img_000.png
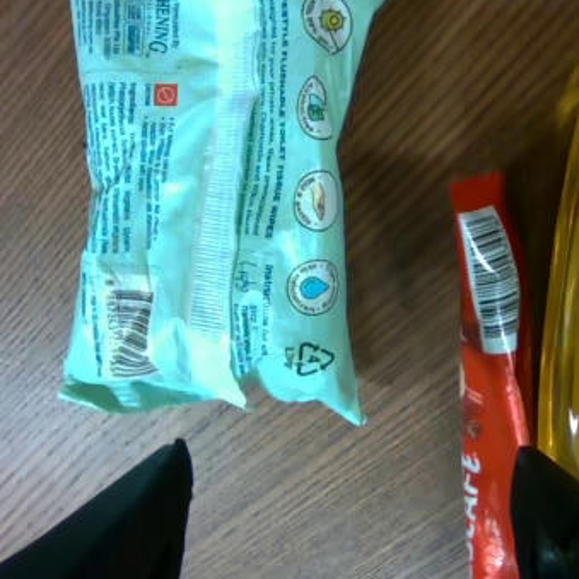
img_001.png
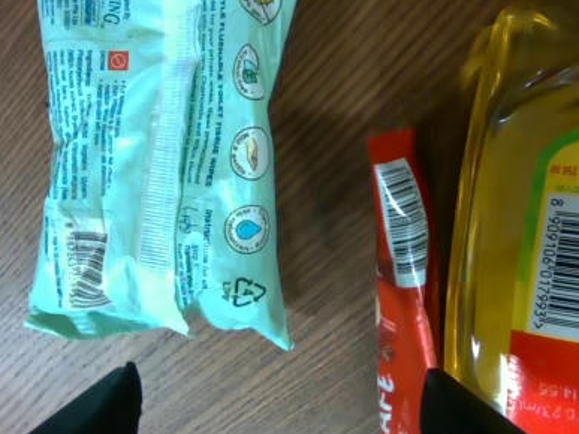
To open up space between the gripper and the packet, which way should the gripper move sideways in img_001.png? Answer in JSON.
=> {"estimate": "left"}
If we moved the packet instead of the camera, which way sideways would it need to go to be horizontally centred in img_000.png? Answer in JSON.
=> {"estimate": "left"}
